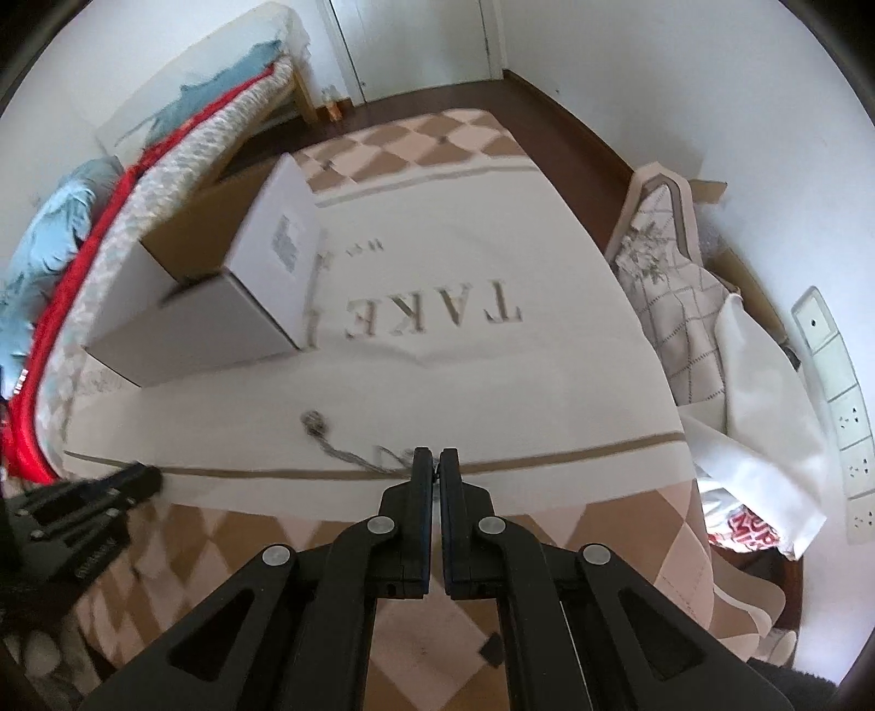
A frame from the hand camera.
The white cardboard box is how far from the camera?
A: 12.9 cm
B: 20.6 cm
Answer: A
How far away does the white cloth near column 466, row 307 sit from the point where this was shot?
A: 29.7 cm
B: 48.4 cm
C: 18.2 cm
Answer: C
